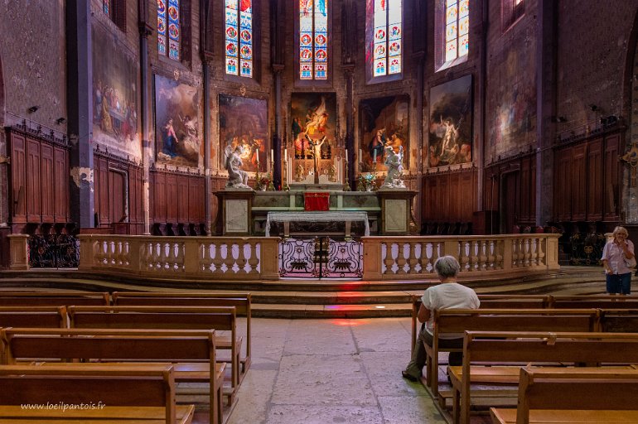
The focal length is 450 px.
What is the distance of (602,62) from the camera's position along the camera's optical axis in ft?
43.8

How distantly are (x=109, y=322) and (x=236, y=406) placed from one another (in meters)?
1.32

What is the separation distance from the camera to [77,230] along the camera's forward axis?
597 inches

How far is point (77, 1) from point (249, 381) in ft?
54.6

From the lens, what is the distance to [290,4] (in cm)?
2736

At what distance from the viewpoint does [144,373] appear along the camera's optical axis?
6.97 feet

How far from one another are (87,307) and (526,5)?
64.1 ft

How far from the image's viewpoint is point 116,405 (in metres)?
2.08

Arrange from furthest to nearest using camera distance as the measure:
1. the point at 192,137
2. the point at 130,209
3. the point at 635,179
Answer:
the point at 192,137
the point at 130,209
the point at 635,179

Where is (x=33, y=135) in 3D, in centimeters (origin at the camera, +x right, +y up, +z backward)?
(-878, 236, -1373)

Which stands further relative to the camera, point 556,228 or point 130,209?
point 130,209

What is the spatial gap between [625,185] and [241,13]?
2236 cm

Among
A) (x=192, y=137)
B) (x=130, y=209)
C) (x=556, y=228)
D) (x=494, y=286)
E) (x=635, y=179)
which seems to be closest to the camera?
(x=494, y=286)

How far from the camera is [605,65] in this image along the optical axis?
13.2 m

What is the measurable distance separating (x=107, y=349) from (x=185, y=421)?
0.84 metres

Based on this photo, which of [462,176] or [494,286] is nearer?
[494,286]

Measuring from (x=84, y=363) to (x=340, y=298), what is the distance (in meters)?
5.19

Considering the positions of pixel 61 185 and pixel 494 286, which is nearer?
pixel 494 286

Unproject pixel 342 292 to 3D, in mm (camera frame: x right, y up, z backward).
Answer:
(441, -1510, -8344)

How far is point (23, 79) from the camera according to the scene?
43.8ft

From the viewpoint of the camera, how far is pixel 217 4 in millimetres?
25625

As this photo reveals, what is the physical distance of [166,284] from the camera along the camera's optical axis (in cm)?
877

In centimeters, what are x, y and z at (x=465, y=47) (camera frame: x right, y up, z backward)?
(765, 860, -2334)
